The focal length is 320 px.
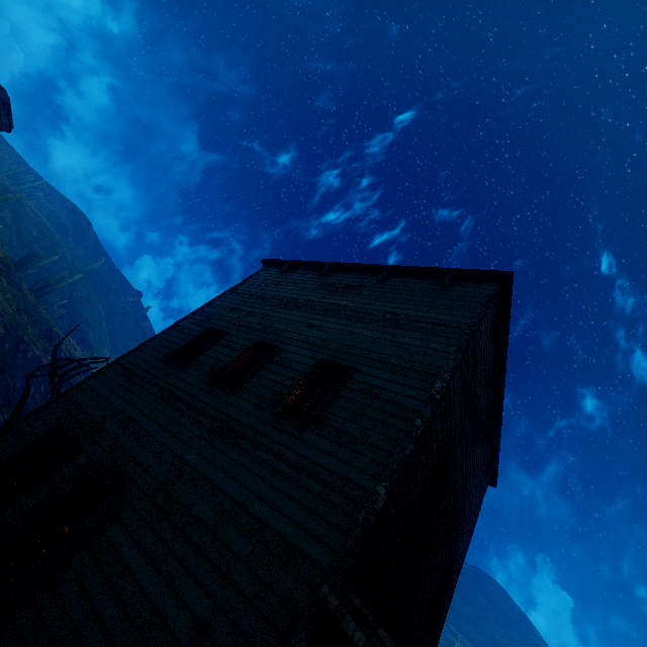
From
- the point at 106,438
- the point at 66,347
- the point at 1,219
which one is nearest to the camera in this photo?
the point at 106,438

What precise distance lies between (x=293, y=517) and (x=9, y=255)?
2423 inches

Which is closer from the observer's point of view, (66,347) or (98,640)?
(98,640)

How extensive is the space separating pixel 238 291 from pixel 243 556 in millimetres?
8277

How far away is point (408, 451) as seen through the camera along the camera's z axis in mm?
4461

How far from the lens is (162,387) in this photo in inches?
282

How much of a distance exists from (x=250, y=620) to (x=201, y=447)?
2.67 m

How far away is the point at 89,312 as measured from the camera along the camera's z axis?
55.8 metres

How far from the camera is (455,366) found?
5625 mm

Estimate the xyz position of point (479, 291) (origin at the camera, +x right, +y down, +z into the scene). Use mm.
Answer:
(3593, -733, 7441)

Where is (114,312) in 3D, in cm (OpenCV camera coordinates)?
(-4767, -242, 7388)

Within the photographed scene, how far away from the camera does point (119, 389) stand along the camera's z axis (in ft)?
24.7

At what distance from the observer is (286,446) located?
5031 millimetres

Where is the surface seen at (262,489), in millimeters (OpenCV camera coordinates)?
(-852, 2317, 4508)

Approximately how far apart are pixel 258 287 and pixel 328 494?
775 centimetres

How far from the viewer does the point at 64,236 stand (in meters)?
78.2

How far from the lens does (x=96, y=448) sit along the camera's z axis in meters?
6.02

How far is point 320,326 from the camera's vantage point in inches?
307

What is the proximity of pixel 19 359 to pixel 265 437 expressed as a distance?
26940 millimetres

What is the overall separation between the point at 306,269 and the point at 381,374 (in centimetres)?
616

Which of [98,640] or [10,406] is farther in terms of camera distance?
[10,406]

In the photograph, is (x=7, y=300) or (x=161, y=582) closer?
(x=161, y=582)

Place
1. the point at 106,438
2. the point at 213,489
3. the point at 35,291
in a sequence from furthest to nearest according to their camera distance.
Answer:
the point at 35,291 → the point at 106,438 → the point at 213,489
